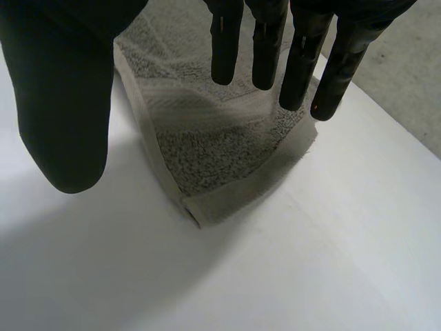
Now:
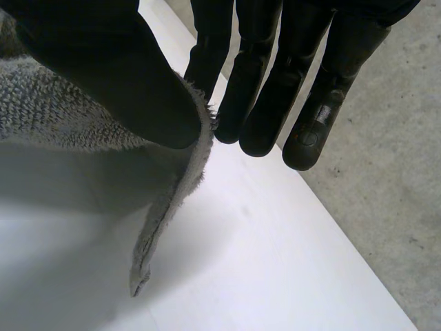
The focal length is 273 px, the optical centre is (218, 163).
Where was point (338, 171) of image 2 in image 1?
[382, 56]
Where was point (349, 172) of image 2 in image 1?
[395, 54]
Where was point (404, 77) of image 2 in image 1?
out of view
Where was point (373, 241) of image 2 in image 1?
[427, 121]
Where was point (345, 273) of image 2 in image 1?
[402, 146]
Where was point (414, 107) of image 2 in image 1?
out of view
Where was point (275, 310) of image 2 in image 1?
[342, 157]
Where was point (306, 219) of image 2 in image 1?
[355, 103]
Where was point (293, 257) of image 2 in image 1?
[349, 126]
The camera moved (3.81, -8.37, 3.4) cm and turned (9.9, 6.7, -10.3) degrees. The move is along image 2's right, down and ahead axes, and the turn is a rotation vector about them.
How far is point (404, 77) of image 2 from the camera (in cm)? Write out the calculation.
Match in image 1: out of view, so can't triangulate
Estimated depth ≈ 55.1 cm
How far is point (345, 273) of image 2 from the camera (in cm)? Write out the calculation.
Match in image 1: (402, 146)
Lens distortion: small
With the camera's turn undone = (402, 146) rotated by (-9.9, -6.7, 10.3) degrees = (357, 221)
Parallax in y = 221 − 273 = -52 px
Pixels from centre = 221 − 163 = 58 px
Depth = (focal length × move down − pixels from centre × move ahead) ÷ parallax = (273 × (-8.37) − 58 × 3.4) ÷ (-52) = (-2285.01 − 197.2) ÷ (-52) = -2482.21 ÷ (-52) = 47.7 cm
